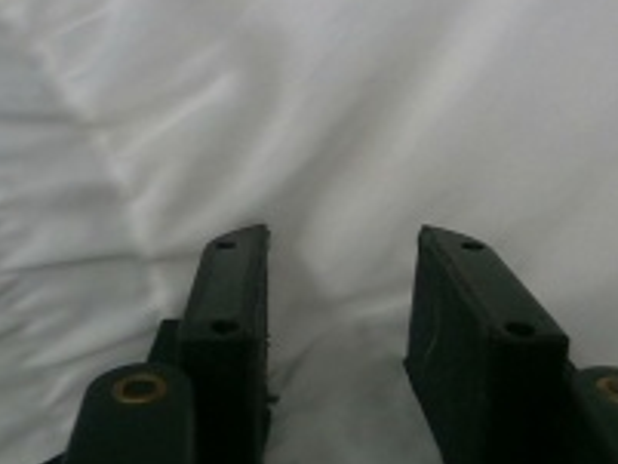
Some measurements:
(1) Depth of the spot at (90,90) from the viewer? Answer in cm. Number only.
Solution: 16.9
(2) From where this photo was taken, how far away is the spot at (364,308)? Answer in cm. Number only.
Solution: 12.1
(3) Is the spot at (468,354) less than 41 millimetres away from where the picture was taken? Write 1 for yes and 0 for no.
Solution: 0
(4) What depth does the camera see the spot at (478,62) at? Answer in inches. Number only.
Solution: 6.4
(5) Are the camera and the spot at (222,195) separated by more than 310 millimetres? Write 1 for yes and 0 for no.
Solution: 0
